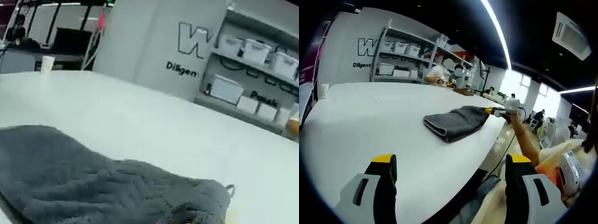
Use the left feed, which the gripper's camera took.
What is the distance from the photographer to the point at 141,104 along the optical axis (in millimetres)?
765

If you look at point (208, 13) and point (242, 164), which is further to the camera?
point (208, 13)

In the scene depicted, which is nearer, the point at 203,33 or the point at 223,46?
the point at 223,46

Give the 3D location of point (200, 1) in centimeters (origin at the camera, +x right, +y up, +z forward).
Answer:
(66.2, 167.8, 253.8)

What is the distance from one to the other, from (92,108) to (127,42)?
2489mm

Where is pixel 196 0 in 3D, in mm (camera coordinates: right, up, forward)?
(595, 1693, 2553)

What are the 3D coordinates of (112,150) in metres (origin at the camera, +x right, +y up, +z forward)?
(-0.070, -0.069, 0.359)

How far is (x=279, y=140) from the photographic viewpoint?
84.6 cm

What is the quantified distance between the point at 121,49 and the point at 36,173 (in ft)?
9.34

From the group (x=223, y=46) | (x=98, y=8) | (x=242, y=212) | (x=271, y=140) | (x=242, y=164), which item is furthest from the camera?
(x=98, y=8)

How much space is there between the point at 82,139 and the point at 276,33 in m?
2.55

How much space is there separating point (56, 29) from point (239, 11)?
3871mm

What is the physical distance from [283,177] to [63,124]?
559mm

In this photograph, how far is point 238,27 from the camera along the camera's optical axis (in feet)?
7.89

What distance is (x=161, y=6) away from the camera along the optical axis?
2690 millimetres

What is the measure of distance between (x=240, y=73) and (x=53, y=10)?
439.4 centimetres

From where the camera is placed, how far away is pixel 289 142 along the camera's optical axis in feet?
2.86

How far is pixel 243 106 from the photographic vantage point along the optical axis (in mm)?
2180

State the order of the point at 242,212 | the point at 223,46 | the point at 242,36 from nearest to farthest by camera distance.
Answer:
the point at 242,212 → the point at 223,46 → the point at 242,36

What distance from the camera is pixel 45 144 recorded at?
0.857 feet

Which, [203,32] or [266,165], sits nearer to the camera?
[266,165]

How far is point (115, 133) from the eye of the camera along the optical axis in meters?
0.44

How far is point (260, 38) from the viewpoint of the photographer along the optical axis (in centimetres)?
233.2
